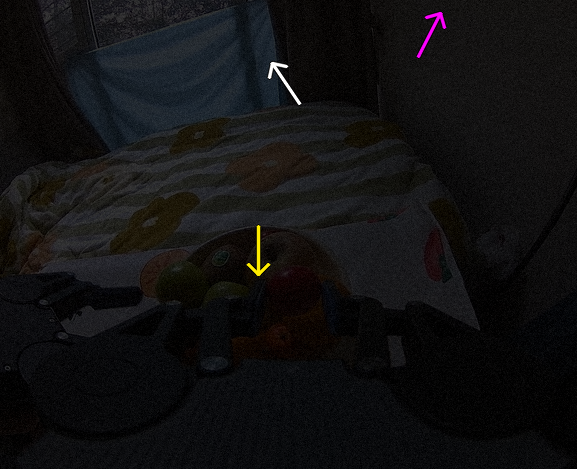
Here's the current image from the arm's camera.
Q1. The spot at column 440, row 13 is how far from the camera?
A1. The depth is 58.2 centimeters.

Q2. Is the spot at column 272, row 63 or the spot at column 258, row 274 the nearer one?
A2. It looks like the spot at column 258, row 274 is nearer.

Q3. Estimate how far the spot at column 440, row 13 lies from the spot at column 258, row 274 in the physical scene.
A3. Approximately 96.6 centimeters.

